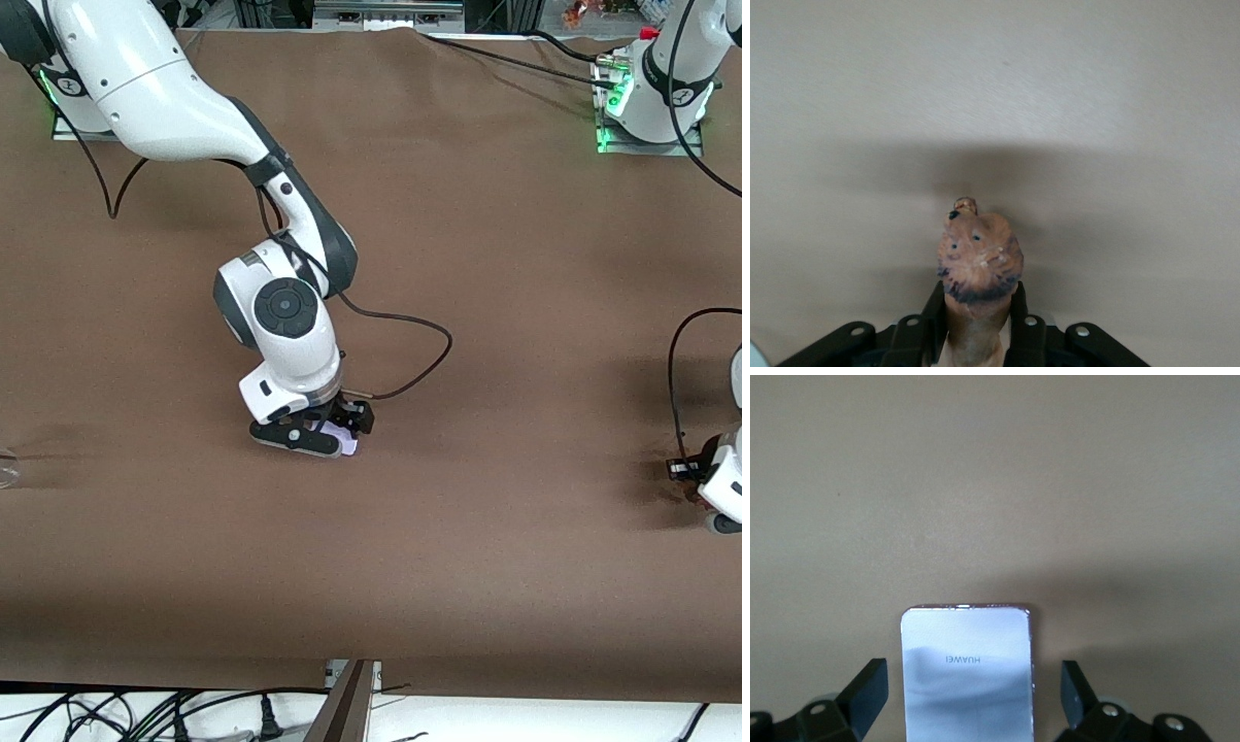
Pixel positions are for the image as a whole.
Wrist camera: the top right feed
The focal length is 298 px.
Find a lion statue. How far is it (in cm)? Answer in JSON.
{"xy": [979, 264], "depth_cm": 10.2}
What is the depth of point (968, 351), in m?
0.137
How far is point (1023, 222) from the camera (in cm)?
17.8
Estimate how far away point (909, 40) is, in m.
0.160
